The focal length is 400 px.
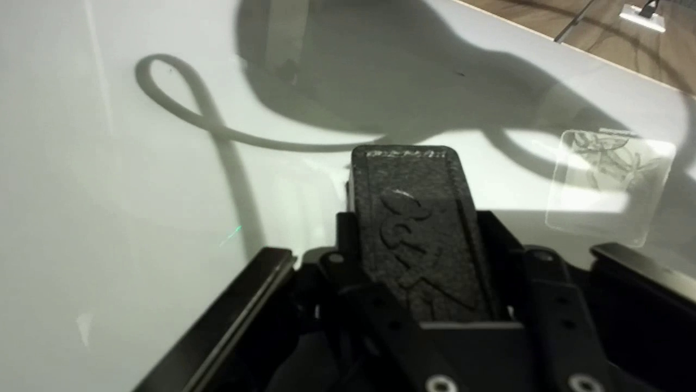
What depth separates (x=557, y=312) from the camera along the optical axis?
0.092 meters

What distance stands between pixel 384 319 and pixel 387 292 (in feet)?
0.037

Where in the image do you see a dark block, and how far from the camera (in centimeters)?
(405, 185), 16.5 centimeters

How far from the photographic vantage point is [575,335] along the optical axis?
0.083 meters

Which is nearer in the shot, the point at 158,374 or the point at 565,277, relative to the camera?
the point at 158,374

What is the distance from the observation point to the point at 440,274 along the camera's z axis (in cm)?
14.0

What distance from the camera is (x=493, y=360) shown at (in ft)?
0.281

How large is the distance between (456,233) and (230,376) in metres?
0.099

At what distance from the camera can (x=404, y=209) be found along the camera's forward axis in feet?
0.516

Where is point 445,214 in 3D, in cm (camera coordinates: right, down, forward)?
(3.9, 0.7, 15.7)

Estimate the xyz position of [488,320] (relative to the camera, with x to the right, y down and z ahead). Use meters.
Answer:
(0.046, 0.041, 0.131)

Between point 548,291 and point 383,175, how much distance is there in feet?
0.275

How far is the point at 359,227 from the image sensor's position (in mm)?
151

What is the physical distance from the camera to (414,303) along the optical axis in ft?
0.434

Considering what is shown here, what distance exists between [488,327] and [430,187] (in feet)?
0.258

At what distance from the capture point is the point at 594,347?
7.9 centimetres

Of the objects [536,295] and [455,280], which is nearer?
[536,295]

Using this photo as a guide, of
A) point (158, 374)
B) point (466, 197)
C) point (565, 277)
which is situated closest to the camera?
point (158, 374)
